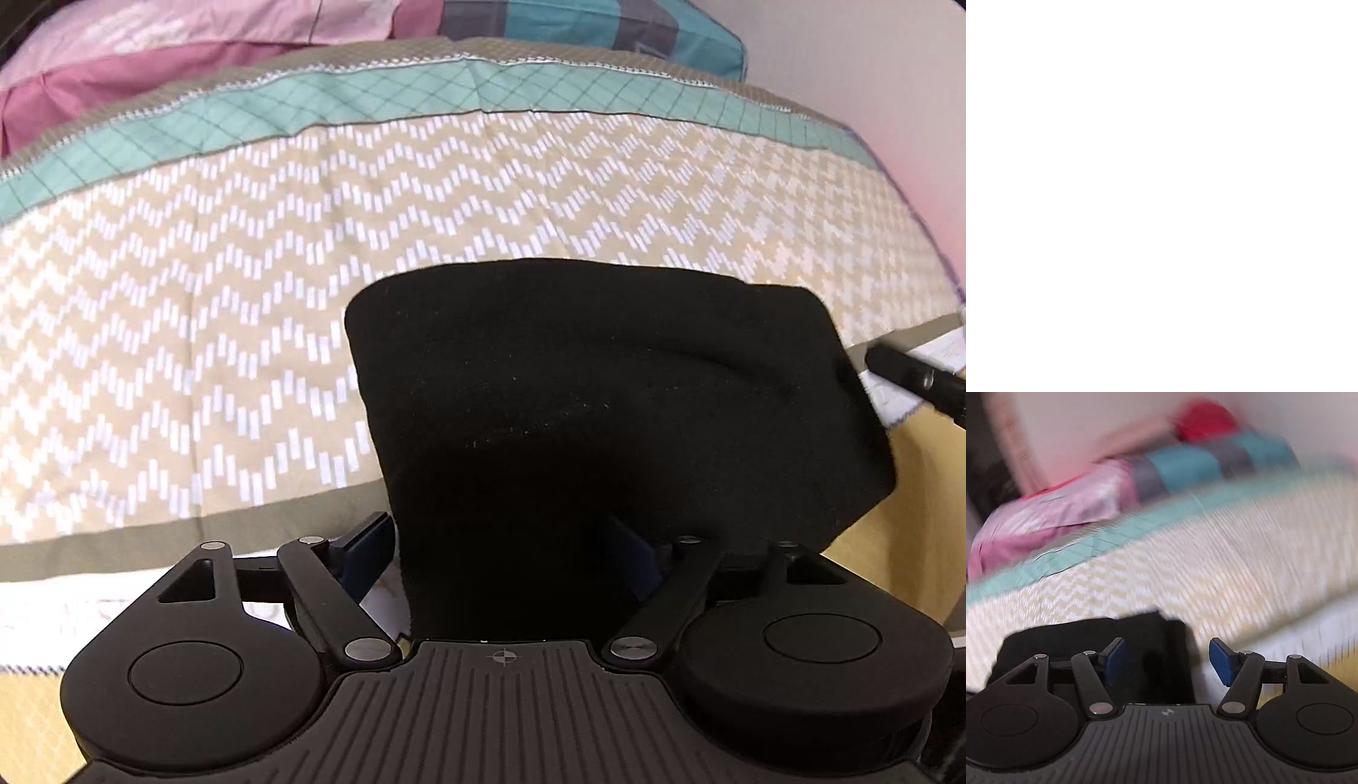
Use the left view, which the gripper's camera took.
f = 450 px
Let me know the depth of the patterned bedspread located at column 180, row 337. Estimated at 19.2 centimeters.
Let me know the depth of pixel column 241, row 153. Estimated at 24.4 centimeters.
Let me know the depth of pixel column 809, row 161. Estimated at 39.3 centimeters.
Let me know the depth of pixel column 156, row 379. Estimated at 18.0 centimeters.
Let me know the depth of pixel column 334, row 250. Estimated at 23.2 centimeters.
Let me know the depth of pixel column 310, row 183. Estimated at 24.5 centimeters.
